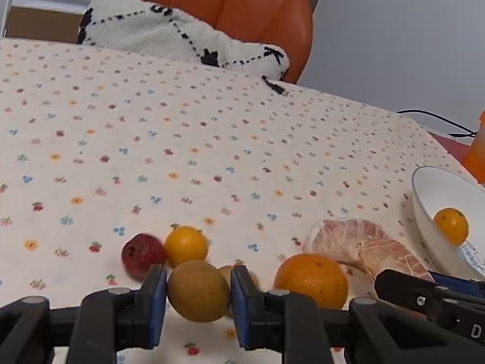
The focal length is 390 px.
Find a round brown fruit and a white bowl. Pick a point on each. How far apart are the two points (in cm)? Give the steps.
Round brown fruit: at (197, 290), depth ≈ 14.3 cm
White bowl: at (437, 189), depth ≈ 38.2 cm
Offset in the image plane ≈ 26.6 cm
Depth offset = 38.2 - 14.3 = 23.9 cm
Straight-line distance = √(offset in the image plane² + depth offset²) = √(26.6² + 23.9²) = 35.8 cm
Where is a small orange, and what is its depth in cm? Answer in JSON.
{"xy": [314, 276], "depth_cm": 20.5}
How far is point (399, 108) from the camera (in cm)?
125.7
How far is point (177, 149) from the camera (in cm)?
32.9
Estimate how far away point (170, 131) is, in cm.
35.1
